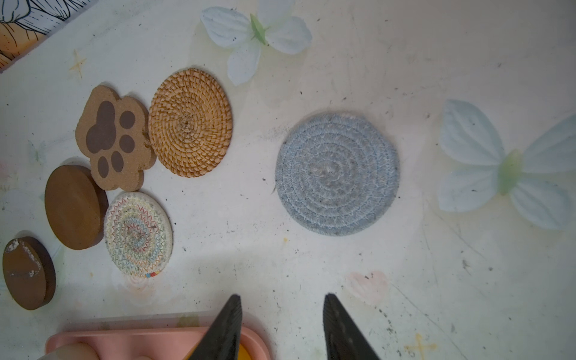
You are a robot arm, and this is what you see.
Do you need to move left to be aligned with the clean brown disc at (75, 199)?
[A] No
[B] Yes
[B]
In the direction the gripper is pointing, how far off is the tray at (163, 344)?
[A] 0.028 m
[B] 0.050 m
[C] 0.089 m
[C]
Find the gripper displacement, left-right and up-down in the camera view, that aligns it with the paw-print coaster at (112, 140).
[A] left 0.207 m; up 0.027 m
[B] right 0.207 m; down 0.027 m
[C] left 0.207 m; down 0.027 m
[D] right 0.207 m; up 0.027 m
[A]
Which direction along each gripper axis, and how far, to get the fingertips on the grey-blue coaster at (337, 163)?
[A] right 0.052 m; down 0.026 m; forward 0.110 m
[B] right 0.052 m; up 0.026 m; forward 0.110 m
[C] left 0.052 m; up 0.026 m; forward 0.110 m
[D] left 0.052 m; down 0.026 m; forward 0.110 m
[B]
Lateral shift needed to align the end effector with the tray?
[A] right 0.152 m
[B] left 0.152 m
[B]
Robot, how far up or down in your own frame do you need to shift to line up with the tray?
[A] up 0.195 m
[B] down 0.195 m
[B]
